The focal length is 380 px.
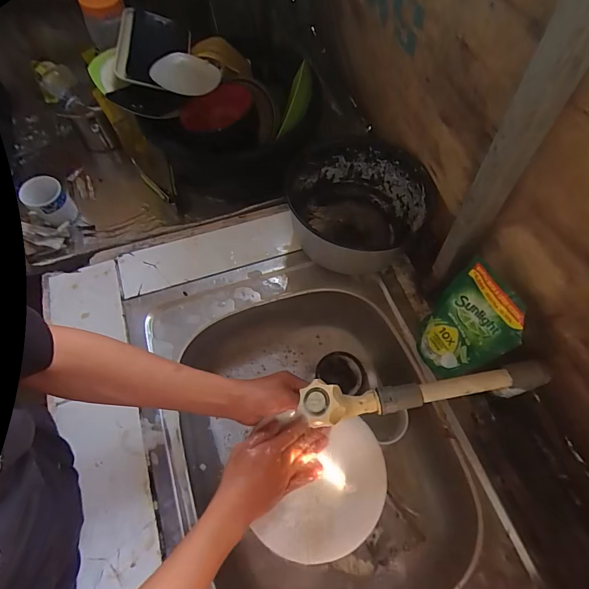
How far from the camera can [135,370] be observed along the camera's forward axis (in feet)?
1.428

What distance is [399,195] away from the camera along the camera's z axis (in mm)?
706

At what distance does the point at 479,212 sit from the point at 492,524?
1.369ft

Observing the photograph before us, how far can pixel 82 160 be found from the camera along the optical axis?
1050 mm

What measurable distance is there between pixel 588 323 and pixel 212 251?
0.548 meters

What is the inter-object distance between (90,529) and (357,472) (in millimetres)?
357

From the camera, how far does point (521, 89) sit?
34.6cm

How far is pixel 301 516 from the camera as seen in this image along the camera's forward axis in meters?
0.499

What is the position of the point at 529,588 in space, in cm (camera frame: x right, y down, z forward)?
(29.5, 36.9, 47.3)

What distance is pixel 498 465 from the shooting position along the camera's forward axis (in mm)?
527

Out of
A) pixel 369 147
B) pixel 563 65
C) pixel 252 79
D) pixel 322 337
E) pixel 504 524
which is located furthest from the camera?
pixel 252 79

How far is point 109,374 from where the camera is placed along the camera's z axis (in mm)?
418

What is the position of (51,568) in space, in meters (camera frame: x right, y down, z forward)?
(-0.224, 0.253, 0.349)

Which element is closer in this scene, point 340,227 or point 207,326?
point 207,326

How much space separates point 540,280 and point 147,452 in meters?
0.563

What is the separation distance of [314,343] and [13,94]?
1.153 metres

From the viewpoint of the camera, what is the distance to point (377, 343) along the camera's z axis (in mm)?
720

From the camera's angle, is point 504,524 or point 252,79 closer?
point 504,524

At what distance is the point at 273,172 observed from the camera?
0.758 m

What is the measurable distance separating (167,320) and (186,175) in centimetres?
41.4

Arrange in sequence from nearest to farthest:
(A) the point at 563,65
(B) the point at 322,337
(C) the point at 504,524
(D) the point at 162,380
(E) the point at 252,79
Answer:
(A) the point at 563,65 → (D) the point at 162,380 → (C) the point at 504,524 → (B) the point at 322,337 → (E) the point at 252,79

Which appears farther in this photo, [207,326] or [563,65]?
[207,326]

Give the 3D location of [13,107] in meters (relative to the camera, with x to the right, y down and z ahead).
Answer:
(-0.833, -0.555, 1.118)
